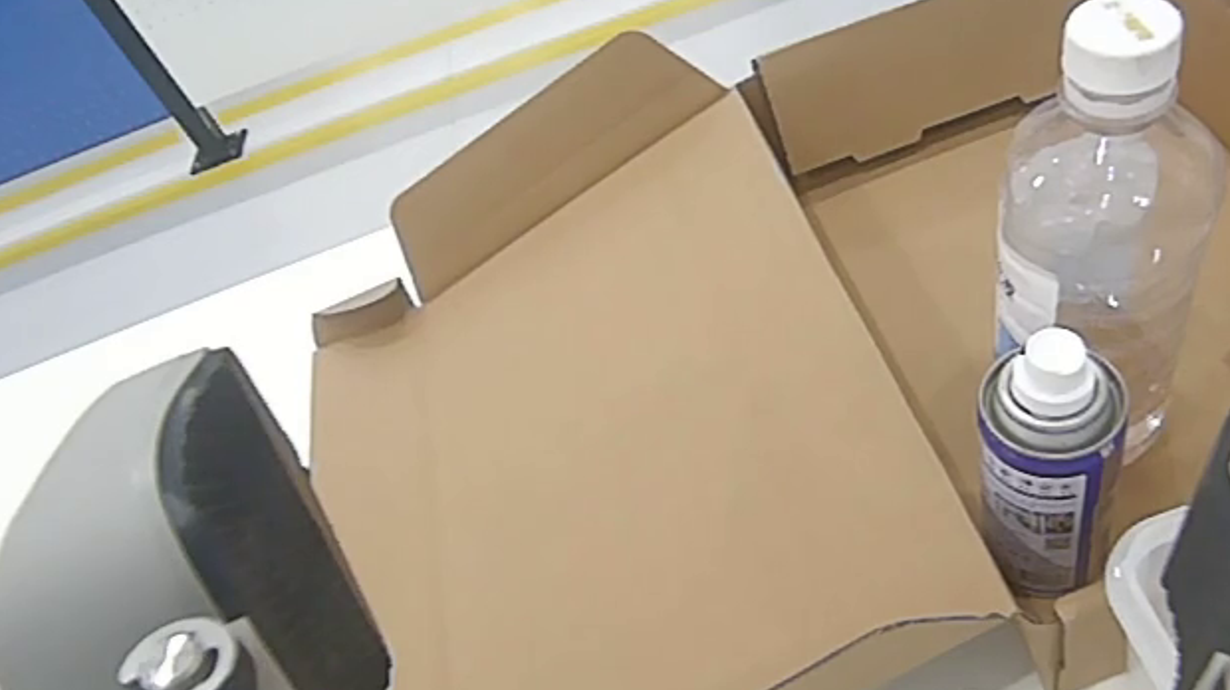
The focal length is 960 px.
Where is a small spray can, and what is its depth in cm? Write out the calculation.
Location: (1052, 407)
Edge pixels: (983, 461), (1117, 461)
Size in pixels = 1117 − 983 = 134 px
True size ≈ 3.9 cm
Depth = focal length × true size ÷ size in pixels = 960 × 3.9 ÷ 134 = 27.9 cm
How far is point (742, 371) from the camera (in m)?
0.38
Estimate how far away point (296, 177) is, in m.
2.25
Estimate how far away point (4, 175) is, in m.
2.34
